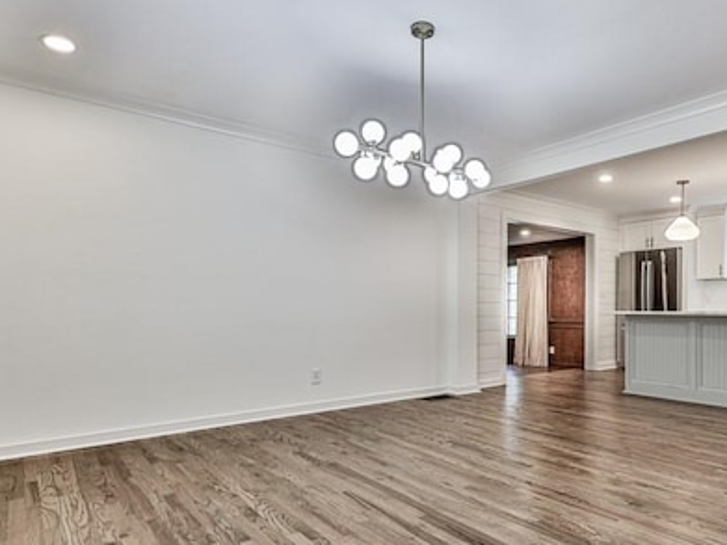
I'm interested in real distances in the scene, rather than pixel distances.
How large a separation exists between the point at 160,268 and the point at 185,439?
1427 mm

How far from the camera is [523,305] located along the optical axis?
9.84 metres

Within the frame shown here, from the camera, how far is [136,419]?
4.32 m

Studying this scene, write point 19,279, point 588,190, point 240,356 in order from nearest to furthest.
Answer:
point 19,279
point 240,356
point 588,190

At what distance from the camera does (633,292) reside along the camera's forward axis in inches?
337

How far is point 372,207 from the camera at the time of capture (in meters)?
5.78

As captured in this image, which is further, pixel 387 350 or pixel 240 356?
pixel 387 350

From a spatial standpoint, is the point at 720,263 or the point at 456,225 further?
the point at 720,263

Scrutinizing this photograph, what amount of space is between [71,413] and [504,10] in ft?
13.5

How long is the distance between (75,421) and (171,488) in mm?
1407

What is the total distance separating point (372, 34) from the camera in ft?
10.6

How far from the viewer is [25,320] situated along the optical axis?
3967 mm

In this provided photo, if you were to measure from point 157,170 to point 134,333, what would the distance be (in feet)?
4.53

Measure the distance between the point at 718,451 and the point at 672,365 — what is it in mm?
2392

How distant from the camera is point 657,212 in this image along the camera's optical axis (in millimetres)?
8285

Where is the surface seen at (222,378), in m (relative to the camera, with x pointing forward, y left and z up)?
(4.75, 1.25, -0.97)

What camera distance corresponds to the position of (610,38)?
3165mm

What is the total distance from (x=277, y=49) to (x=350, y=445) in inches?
114

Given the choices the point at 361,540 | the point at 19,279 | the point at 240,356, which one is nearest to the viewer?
the point at 361,540

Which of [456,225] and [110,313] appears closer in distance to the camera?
[110,313]

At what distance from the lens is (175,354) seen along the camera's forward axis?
453 centimetres

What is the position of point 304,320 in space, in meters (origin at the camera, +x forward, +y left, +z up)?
(5.22, 0.57, -0.50)

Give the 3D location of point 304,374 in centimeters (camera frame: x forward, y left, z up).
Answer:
(520, 57, -104)
